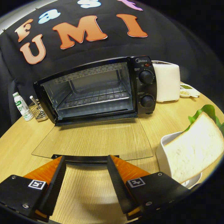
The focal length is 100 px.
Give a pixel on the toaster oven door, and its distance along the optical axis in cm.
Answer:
(97, 138), 25.9 cm

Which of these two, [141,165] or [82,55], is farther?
[82,55]

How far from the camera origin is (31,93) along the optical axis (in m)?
0.717

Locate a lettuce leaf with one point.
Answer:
(212, 117)

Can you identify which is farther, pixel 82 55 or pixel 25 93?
pixel 25 93

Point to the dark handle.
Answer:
[85,158]

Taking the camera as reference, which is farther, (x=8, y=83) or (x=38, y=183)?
(x=8, y=83)

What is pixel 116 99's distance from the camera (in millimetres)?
310

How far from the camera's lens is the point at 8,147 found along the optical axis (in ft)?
0.801

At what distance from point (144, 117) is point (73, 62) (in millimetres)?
612

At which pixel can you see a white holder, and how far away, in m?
(163, 159), 0.151 m

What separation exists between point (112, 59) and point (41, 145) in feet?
1.151

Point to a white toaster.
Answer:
[165,82]

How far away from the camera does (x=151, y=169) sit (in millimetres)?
173

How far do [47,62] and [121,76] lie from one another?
1.969 ft

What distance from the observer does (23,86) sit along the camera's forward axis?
2.168 ft

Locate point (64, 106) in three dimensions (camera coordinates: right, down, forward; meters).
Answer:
(-0.163, -0.024, 0.323)

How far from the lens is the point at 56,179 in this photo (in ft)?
0.224

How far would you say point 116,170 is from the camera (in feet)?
0.324

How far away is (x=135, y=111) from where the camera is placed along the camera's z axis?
0.280m

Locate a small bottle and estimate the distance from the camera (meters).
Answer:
(22, 107), 0.355 meters

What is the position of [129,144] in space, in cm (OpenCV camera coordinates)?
(4.6, 8.7, 23.1)

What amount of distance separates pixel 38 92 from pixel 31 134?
218 millimetres
